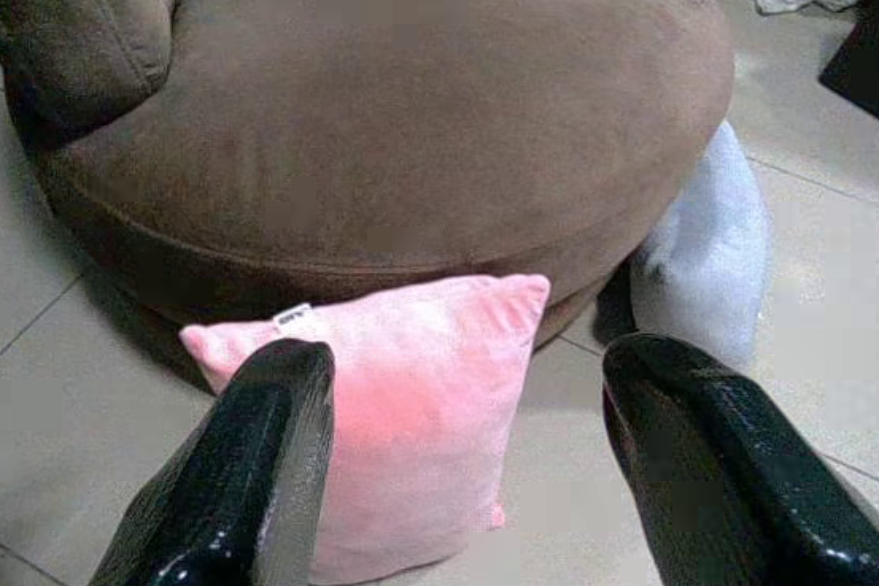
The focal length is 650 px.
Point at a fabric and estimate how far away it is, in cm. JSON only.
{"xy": [394, 105], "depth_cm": 56.0}
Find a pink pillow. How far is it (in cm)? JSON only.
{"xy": [429, 358], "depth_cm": 49.6}
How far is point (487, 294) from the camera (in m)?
0.51
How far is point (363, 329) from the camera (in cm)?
49.7
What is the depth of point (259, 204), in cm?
52.1
